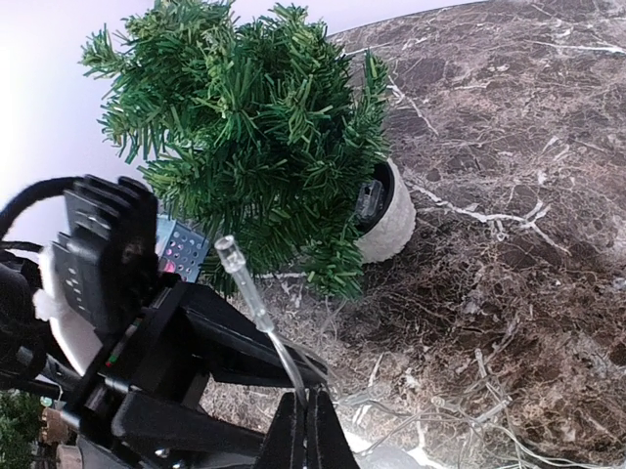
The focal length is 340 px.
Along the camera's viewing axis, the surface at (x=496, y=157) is 29.0 cm out.
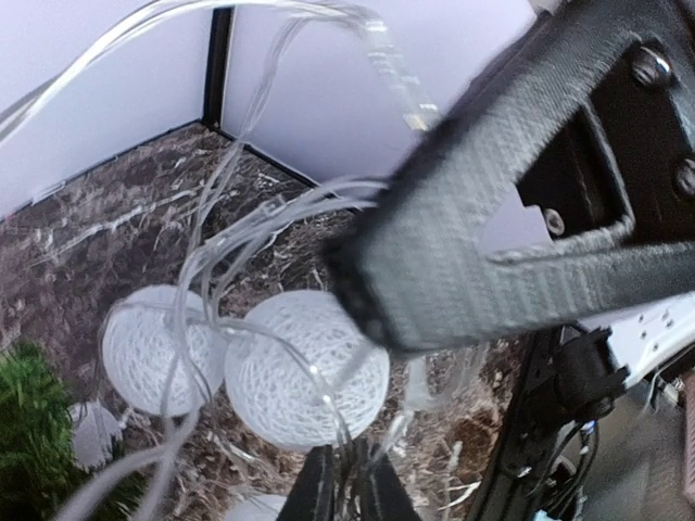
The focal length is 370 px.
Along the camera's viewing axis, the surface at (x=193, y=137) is 63.0 cm out.
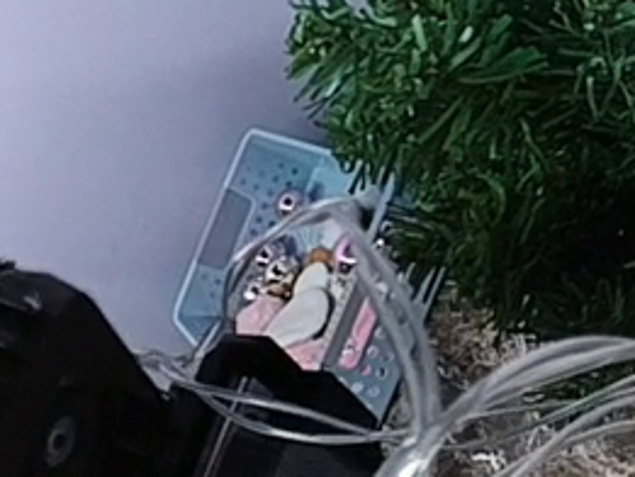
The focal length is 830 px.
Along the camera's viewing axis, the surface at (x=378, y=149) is 23.1 cm out.
